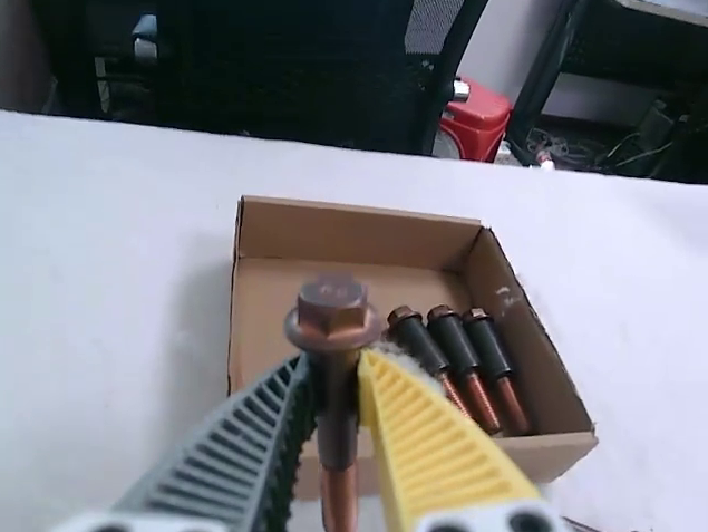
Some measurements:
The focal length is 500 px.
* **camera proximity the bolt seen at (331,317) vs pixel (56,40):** The bolt seen at (331,317).
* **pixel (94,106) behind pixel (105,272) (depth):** 0.954 meters.
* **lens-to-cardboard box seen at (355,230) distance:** 0.312 meters.
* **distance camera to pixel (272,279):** 0.299 meters.
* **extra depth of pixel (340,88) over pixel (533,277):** 0.370 meters.
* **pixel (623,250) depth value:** 0.428 meters.
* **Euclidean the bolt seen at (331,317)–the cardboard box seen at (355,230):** 0.203 meters.
